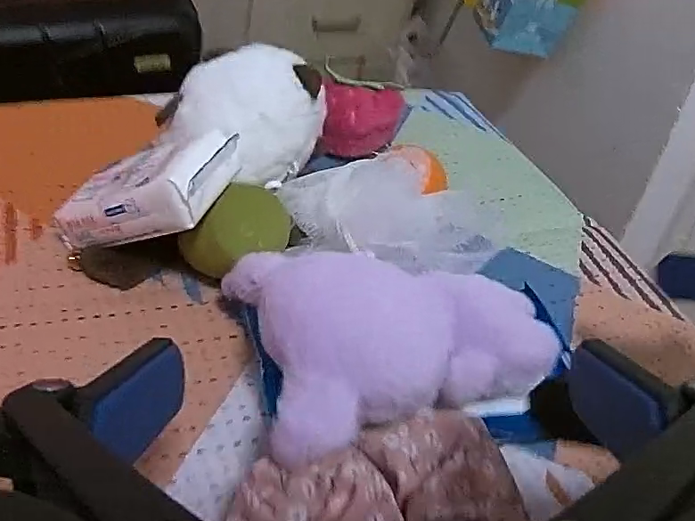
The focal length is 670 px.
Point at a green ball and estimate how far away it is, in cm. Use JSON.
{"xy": [235, 231], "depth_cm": 26.0}
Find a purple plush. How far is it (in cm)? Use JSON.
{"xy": [391, 333], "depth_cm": 20.0}
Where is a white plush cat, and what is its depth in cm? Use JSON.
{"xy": [257, 106], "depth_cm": 29.4}
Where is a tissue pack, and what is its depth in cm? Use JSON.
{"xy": [151, 195], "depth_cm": 24.0}
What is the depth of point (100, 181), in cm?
26.8
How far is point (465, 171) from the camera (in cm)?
40.2
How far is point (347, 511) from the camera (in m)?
0.17
